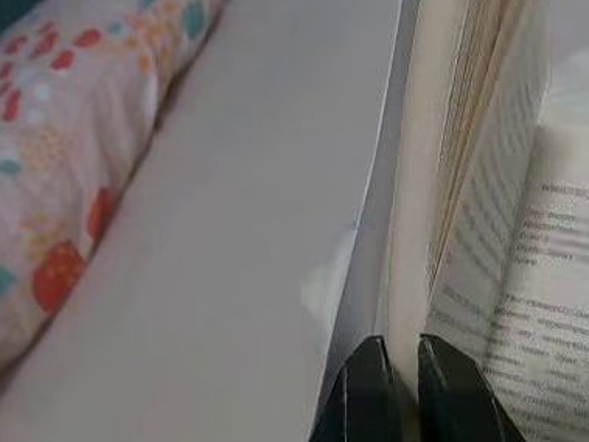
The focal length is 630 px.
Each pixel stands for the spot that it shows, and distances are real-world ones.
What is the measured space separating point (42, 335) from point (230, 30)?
16.54 inches

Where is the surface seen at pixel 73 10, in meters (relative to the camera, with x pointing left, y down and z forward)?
(0.265, -0.252, 0.829)

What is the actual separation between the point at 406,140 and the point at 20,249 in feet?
1.949

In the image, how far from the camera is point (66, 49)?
0.768 meters

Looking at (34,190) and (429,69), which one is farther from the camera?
(34,190)

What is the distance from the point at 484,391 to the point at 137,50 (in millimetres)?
746

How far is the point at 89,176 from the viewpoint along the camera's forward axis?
0.695 m

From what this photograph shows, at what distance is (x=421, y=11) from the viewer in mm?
113

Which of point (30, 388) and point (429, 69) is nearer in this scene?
point (429, 69)

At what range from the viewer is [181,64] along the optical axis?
2.660ft

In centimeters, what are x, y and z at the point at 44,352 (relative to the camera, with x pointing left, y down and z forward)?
(24.0, 12.9, 63.3)

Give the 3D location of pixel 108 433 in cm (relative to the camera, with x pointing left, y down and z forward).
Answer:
(14.6, 16.7, 50.5)

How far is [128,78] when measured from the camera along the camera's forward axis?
749 millimetres

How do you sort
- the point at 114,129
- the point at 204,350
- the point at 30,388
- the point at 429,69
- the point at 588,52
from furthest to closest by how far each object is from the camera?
1. the point at 114,129
2. the point at 30,388
3. the point at 204,350
4. the point at 588,52
5. the point at 429,69

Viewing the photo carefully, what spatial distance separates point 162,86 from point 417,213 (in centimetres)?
70.9

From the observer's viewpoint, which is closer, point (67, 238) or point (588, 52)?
point (588, 52)

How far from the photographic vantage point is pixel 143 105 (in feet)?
2.478

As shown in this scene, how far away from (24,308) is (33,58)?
311 millimetres

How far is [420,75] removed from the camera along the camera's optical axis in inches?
4.38

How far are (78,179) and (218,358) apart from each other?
301 mm

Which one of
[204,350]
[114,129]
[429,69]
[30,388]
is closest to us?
[429,69]

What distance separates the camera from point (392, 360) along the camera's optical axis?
9.8 cm

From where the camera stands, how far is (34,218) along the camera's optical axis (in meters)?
0.651
